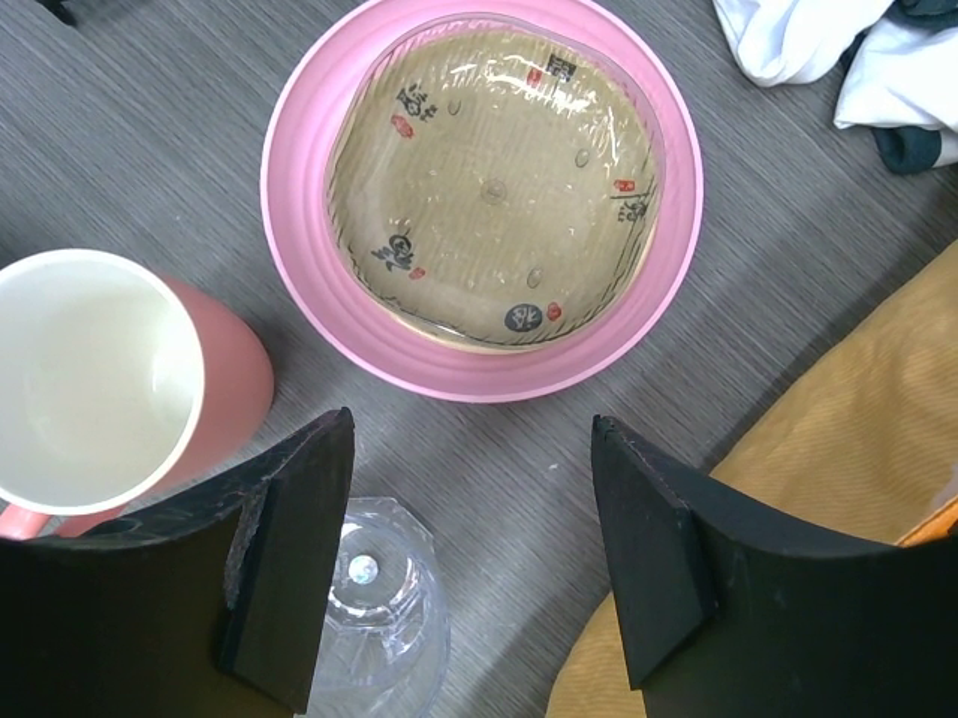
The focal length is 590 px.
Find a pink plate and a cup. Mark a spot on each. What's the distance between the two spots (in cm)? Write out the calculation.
Pink plate: at (321, 89), depth: about 26.8 cm
Cup: at (138, 382), depth: about 26.5 cm
Offset in the image plane: about 15.8 cm
Depth offset = 26.8 - 26.5 = 0.3 cm
Distance = sqrt(offset in the image plane^2 + depth offset^2) = sqrt(15.8^2 + 0.3^2) = 15.8 cm
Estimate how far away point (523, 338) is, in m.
0.27
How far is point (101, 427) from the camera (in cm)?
23.2
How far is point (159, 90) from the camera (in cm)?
28.9
